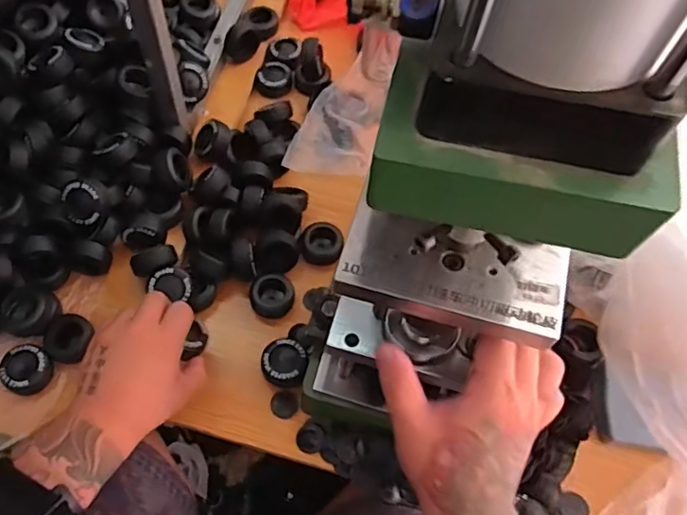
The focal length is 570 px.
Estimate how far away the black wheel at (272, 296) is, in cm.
63.8
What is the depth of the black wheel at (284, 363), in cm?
60.1
